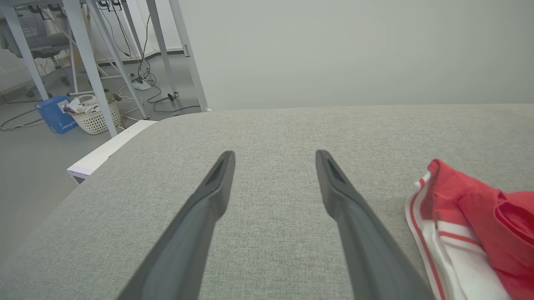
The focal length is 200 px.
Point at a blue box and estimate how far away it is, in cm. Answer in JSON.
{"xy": [56, 114], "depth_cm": 119.3}
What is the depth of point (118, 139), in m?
0.754
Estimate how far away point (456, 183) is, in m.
0.158
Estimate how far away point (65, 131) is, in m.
1.274
